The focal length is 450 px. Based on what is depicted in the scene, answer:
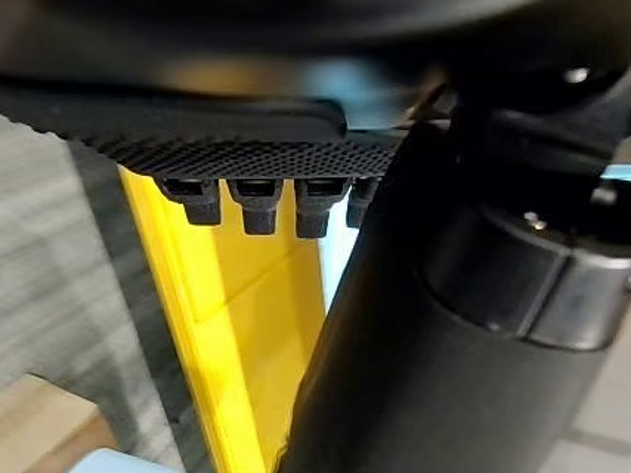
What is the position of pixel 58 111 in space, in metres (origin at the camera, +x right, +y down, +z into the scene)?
(-0.034, -0.017, 0.059)

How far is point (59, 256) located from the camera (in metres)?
0.712

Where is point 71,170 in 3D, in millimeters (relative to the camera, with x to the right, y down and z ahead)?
(-396, -106, 714)

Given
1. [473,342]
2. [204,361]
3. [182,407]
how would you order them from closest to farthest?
[473,342] < [204,361] < [182,407]

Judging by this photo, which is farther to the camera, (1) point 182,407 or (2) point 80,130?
(1) point 182,407

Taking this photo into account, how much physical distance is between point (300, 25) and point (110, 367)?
2.992 feet

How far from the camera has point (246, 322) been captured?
2.802ft

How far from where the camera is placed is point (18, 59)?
0.168 ft

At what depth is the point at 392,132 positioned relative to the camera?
0.075 metres

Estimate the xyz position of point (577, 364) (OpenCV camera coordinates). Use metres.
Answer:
(0.035, 0.017, 0.062)

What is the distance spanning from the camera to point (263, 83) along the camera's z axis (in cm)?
5.5

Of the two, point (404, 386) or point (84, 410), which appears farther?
point (84, 410)

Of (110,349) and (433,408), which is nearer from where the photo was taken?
(433,408)

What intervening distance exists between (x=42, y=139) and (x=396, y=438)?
75.7 cm

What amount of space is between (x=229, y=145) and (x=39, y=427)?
65.5 centimetres

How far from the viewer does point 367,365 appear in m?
0.068

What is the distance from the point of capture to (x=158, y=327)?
0.920 m

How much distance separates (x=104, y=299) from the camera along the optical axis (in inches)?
31.31

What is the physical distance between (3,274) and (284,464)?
718 millimetres

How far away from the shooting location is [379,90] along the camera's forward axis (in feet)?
0.185

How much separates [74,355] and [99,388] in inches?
3.75

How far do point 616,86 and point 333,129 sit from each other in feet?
0.109

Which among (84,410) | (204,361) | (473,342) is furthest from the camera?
(204,361)
